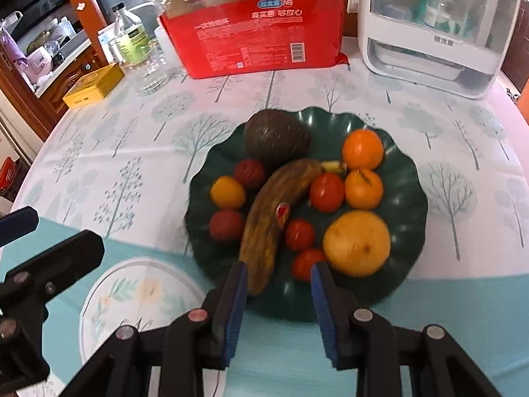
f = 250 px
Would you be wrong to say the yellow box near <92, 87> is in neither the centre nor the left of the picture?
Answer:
Yes
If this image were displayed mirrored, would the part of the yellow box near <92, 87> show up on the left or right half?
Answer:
Right
